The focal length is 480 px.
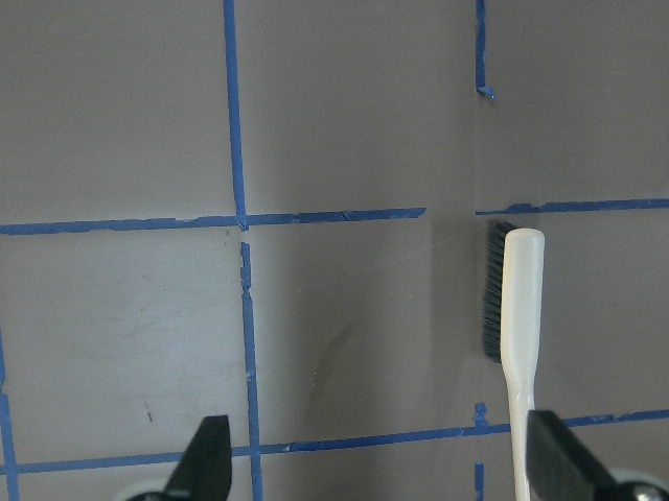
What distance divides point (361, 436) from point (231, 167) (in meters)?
0.310

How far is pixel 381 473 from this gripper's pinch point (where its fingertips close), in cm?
40.5

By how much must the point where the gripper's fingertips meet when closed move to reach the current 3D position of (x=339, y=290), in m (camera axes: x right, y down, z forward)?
(-0.011, -0.018, 0.334)

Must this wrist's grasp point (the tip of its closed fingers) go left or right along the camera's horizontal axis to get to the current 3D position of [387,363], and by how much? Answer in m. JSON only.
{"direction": "right", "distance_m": 0.040}

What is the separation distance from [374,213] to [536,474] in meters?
0.366

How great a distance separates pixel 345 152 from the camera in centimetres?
48.0

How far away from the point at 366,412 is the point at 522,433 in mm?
154

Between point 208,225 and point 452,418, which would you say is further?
point 452,418

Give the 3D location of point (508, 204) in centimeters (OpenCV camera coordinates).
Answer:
(17.7, -5.0, 50.2)

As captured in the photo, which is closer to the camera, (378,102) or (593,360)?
(378,102)

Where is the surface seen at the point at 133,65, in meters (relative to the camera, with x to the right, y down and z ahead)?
(-0.190, -0.175, 0.451)

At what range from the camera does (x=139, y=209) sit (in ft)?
1.530

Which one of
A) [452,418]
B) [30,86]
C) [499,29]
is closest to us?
[30,86]

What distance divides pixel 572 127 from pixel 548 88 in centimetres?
4.8

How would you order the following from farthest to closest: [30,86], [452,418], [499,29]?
[452,418] → [499,29] → [30,86]

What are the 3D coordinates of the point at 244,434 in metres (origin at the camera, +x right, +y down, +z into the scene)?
(-0.096, 0.189, 0.501)

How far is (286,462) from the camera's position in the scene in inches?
20.04

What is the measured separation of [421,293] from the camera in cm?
50.3

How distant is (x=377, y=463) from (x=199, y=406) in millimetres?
199

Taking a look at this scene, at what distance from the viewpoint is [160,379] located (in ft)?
1.595

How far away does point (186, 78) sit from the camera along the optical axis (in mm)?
457

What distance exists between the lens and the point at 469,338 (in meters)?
0.514

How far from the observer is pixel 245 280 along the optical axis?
0.484 metres

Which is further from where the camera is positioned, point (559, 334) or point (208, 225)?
point (559, 334)

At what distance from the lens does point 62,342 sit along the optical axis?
1.551 ft

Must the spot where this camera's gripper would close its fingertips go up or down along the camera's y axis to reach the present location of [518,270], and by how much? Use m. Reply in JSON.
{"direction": "up", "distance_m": 0.040}

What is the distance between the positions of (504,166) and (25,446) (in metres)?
0.558
